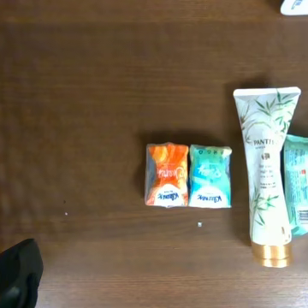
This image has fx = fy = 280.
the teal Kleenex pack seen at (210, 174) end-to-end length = 7.3 cm
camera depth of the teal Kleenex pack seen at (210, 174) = 32.6 cm
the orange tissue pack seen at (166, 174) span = 7.6 cm
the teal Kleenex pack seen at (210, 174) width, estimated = 4.8 cm
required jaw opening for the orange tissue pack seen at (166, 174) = 5.0 cm
